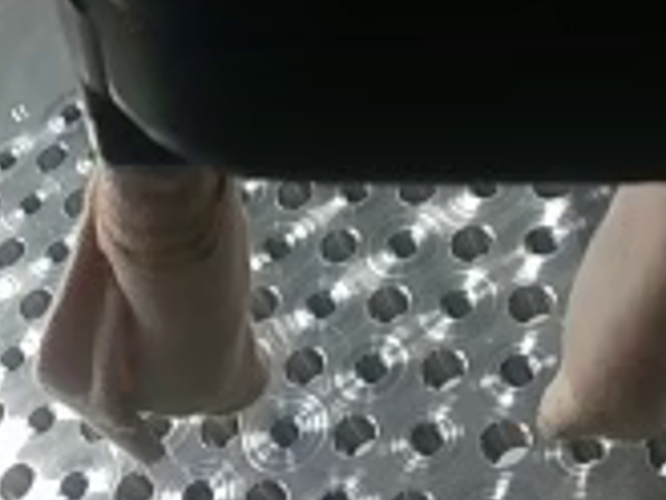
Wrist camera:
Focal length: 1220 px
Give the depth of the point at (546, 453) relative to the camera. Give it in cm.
20.3
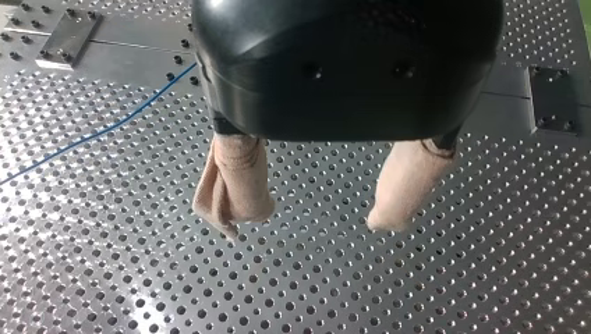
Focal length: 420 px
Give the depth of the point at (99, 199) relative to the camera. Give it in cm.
46.1
